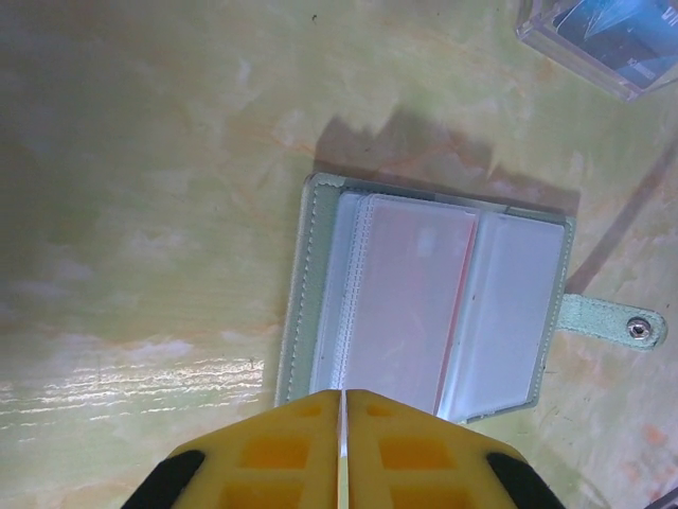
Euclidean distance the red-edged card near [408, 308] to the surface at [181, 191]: 8.9 cm
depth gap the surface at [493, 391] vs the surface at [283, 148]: 7.2 cm
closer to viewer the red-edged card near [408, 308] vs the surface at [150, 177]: the surface at [150, 177]
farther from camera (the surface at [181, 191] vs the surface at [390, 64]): the surface at [390, 64]
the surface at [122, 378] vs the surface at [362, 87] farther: the surface at [362, 87]
